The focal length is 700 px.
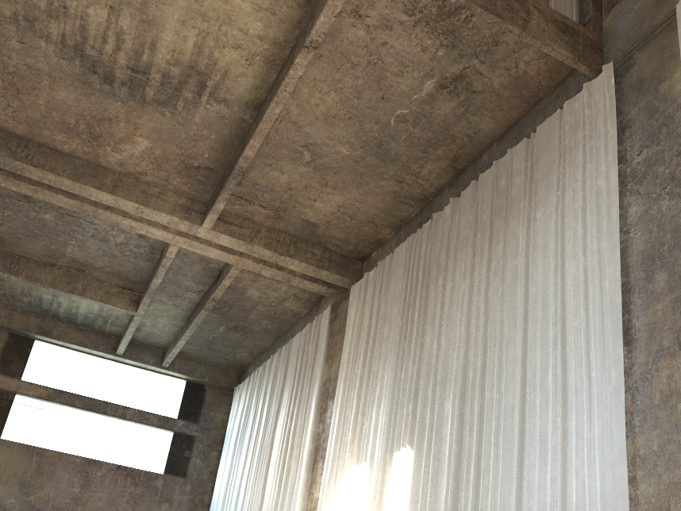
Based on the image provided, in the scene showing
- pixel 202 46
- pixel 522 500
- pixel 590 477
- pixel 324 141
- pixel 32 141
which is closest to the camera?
pixel 590 477

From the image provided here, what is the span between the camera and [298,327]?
1863 cm

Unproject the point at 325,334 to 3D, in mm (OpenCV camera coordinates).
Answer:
(-355, 1811, 15893)

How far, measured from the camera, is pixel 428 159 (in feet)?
40.5

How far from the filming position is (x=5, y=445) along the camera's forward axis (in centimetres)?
1955

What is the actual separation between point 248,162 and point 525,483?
7.18 metres

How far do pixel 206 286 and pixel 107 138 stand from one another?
18.4 feet

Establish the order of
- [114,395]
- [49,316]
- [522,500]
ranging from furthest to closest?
[114,395]
[49,316]
[522,500]

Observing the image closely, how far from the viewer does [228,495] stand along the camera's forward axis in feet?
62.1

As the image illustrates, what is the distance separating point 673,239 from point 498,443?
125 inches

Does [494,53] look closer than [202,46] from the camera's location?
Yes

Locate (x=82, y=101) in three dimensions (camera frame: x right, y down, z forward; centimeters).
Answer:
(-439, -260, 1238)

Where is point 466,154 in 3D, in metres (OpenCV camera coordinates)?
(2.14, -1.70, 12.08)

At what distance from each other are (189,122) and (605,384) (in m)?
8.39

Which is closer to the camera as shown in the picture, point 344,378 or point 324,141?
point 324,141

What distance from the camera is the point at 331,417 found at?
46.8 ft

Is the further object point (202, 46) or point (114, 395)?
point (114, 395)

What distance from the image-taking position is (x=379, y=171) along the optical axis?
1283 cm

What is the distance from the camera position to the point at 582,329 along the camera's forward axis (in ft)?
25.5

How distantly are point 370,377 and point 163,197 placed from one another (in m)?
5.51

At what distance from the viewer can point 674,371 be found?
6.54m

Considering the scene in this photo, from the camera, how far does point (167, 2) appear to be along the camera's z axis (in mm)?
10297

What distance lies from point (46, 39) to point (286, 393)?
9.46 m
